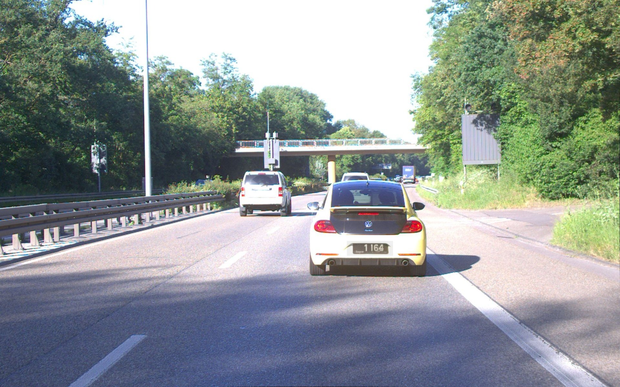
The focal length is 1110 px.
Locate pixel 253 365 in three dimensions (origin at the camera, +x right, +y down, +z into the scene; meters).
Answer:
(-0.45, 1.45, 9.13)

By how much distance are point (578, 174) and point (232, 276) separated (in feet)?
94.0

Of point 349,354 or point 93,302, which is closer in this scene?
point 349,354

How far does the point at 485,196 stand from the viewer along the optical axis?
49103 mm

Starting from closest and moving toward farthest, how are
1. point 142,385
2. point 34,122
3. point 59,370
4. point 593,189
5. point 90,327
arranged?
point 142,385
point 59,370
point 90,327
point 593,189
point 34,122

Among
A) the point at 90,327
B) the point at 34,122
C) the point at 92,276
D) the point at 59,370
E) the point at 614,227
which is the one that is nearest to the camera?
the point at 59,370

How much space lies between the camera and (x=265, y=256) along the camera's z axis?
21.6m

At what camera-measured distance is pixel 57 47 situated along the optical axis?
73.7 m

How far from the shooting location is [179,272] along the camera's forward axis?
18.1 meters

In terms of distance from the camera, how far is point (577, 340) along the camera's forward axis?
1068 cm

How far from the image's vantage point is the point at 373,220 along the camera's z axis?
1566 centimetres

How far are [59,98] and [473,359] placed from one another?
71.1 meters

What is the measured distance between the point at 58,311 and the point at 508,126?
1981 inches

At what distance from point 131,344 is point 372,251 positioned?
18.6 ft

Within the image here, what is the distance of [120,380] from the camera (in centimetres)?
840

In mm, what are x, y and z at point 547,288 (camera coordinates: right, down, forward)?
(3381, 1388, 15591)

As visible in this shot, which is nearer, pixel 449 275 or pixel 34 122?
pixel 449 275

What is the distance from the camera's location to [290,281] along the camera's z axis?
16.8 meters

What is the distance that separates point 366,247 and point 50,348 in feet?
20.2

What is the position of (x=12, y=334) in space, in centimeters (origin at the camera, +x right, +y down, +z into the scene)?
(-290, 142, 1087)

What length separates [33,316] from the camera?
482 inches

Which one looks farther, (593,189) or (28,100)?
(28,100)

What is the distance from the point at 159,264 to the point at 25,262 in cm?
242
